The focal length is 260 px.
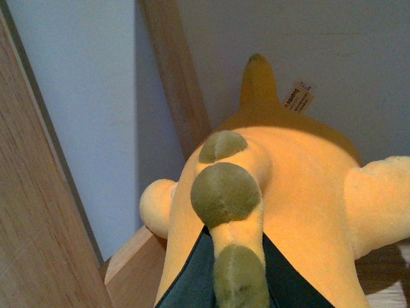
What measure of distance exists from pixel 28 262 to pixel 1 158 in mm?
45

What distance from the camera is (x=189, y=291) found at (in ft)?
0.201

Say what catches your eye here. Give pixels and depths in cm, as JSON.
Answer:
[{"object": "light wooden shelf post", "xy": [176, 77], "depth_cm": 28.5}, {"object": "soft orange-yellow plush animal", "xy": [301, 192], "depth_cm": 11.5}]

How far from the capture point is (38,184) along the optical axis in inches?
4.52

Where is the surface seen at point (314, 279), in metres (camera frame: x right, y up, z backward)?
(0.038, -0.042, -0.087)

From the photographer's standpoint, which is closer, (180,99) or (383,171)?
(383,171)

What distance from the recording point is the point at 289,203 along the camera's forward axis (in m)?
0.108

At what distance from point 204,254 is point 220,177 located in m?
0.021

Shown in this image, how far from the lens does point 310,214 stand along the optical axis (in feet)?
0.358

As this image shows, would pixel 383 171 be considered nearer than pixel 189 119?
Yes

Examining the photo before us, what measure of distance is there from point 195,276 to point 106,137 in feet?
1.252

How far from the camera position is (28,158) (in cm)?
11.3

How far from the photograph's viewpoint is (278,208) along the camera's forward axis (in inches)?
4.12

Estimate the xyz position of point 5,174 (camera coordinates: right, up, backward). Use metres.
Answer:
(-0.082, -0.007, -0.104)

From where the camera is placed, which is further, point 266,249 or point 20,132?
point 20,132

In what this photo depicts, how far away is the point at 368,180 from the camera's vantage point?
0.461ft

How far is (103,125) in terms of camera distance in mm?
401

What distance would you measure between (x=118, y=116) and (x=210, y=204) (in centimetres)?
35.0
